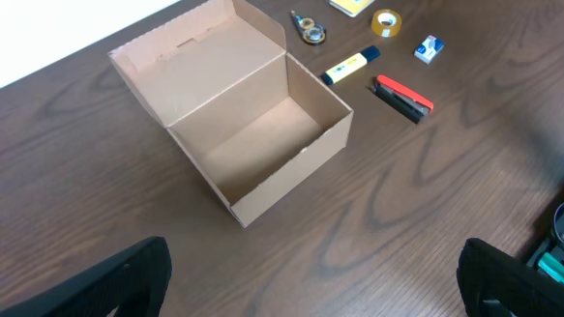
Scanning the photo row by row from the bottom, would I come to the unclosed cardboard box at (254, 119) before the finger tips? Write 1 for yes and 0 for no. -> 0.
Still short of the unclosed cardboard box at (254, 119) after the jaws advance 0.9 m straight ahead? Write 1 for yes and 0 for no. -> 0
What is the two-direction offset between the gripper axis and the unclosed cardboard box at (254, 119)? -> Left: 0.092 m and down: 0.115 m.
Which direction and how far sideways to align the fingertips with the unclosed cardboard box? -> Left: 0.092 m.
